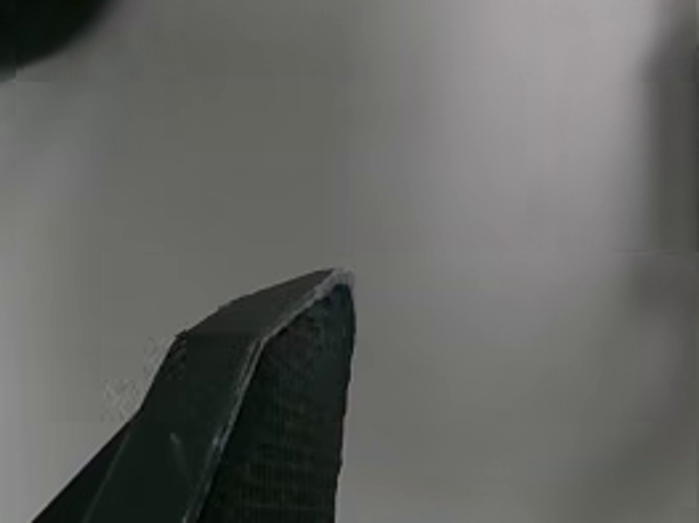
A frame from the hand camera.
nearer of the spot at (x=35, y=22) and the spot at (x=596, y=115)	the spot at (x=596, y=115)
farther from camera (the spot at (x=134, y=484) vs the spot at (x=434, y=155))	the spot at (x=434, y=155)
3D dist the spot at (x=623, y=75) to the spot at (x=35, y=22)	7.6 cm
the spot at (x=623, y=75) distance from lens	11.7 cm
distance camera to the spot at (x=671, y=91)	11.4 cm
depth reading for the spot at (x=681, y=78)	11.3 cm
